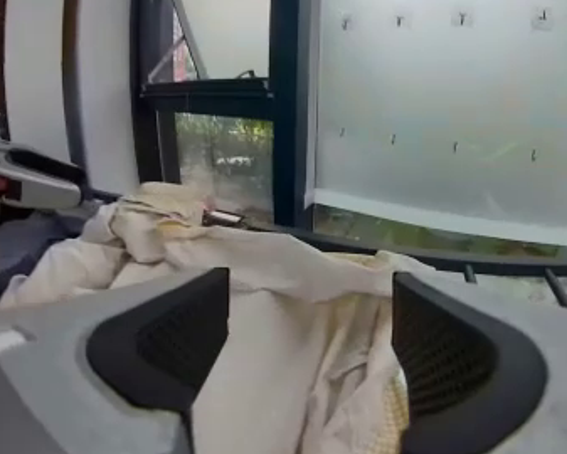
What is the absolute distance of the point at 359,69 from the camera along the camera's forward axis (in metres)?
0.547

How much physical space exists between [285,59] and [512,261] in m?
0.630

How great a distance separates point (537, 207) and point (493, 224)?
118 millimetres

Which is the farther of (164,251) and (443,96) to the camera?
(443,96)

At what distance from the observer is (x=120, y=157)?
113.0cm

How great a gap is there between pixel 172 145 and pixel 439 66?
130.0 cm

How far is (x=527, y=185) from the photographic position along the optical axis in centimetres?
44.7

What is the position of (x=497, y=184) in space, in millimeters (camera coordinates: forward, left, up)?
(489, -513, 72)

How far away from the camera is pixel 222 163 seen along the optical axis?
3.485ft

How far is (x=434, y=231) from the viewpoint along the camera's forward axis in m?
0.645

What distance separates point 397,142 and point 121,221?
2.011 ft

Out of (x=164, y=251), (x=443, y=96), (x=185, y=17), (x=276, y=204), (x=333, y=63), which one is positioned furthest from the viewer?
(x=185, y=17)

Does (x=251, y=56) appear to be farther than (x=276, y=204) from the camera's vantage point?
Yes

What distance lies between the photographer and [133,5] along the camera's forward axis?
80.6 cm

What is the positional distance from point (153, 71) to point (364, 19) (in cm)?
104.2

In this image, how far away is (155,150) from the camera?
1249 mm

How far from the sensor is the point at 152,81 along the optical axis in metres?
1.037

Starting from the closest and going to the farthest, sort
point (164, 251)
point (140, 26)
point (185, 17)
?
point (164, 251), point (140, 26), point (185, 17)

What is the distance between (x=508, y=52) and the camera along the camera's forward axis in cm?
33.4

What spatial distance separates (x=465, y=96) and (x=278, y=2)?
1.742 ft

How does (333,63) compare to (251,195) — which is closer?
(333,63)

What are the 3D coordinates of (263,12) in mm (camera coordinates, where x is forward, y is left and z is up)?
(696, 93, 755)

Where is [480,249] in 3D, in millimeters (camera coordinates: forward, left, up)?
(594, -526, -93)
